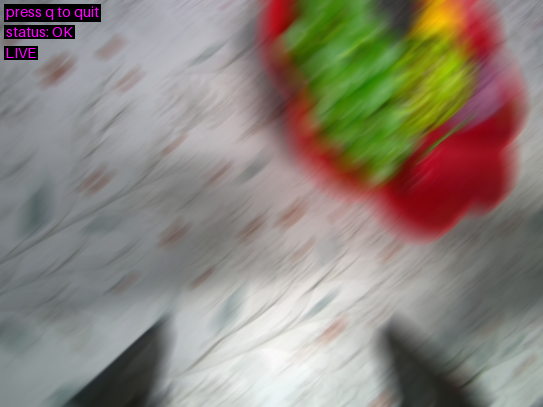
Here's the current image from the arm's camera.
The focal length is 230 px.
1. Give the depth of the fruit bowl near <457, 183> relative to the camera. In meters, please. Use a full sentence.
The distance between the camera and the fruit bowl near <457, 183> comes out to 0.217 m.
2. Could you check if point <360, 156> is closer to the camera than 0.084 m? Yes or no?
no
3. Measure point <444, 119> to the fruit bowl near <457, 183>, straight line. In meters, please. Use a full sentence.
Between point <444, 119> and the fruit bowl near <457, 183>, the distance is 0.065 m.
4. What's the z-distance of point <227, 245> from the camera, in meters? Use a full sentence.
The scene depth at point <227, 245> is 0.177 m.
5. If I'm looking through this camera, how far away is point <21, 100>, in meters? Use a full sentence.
The distance between the camera and point <21, 100> comes out to 0.154 m.
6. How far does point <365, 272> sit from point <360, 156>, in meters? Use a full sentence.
A string stretched from point <360, 156> to point <365, 272> would measure 0.099 m.
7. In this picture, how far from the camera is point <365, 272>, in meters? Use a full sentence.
Along the camera's viewing axis, point <365, 272> is 0.207 m out.
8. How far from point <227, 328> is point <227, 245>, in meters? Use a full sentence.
A string stretched from point <227, 245> to point <227, 328> would measure 0.057 m.
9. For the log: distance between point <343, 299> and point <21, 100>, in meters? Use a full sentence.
The actual distance between point <343, 299> and point <21, 100> is close to 0.273 m.
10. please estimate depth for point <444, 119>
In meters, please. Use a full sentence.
The camera is separated from point <444, 119> by 0.188 m.
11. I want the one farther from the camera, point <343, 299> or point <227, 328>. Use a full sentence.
Between point <343, 299> and point <227, 328>, the greater distance from the camera belongs to point <343, 299>.
